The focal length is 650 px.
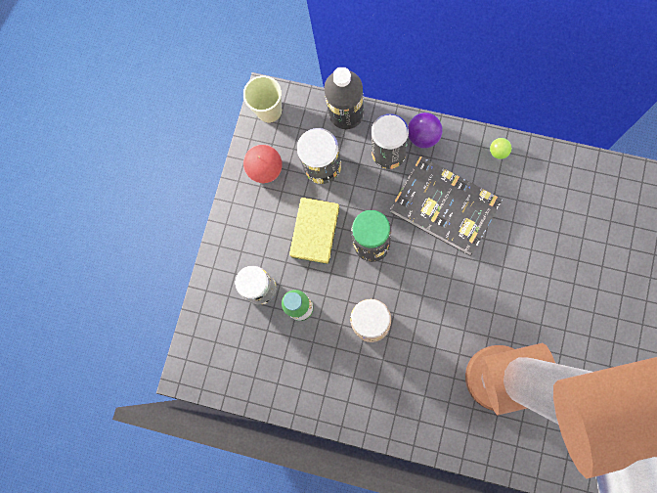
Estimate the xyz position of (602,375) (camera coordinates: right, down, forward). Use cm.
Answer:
(24.5, 11.5, 57.4)

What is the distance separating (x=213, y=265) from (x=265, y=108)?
32.9 centimetres

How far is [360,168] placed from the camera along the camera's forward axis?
126.4cm

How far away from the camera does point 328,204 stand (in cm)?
122.9

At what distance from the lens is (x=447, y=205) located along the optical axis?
3.966ft

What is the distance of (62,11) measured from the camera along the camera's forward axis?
2.45 metres

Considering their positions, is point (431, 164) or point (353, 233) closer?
point (353, 233)

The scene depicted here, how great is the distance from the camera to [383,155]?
1.18 meters

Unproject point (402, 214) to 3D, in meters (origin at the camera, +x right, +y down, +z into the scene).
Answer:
(0.138, -0.060, 1.212)

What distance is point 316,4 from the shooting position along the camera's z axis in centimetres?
166.9

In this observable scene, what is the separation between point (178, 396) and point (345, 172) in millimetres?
525

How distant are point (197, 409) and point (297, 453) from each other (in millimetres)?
322

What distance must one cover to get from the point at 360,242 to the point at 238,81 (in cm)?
143.2

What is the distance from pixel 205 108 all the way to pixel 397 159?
1.30 metres

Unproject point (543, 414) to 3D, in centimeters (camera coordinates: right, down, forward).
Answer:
(25.3, 19.8, 75.8)

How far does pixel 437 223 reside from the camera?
1204 mm

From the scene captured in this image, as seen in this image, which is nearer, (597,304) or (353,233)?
(353,233)

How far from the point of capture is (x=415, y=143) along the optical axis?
4.021ft

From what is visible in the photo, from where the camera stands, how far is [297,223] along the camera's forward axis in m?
1.23

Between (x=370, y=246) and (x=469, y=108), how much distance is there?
1096 mm
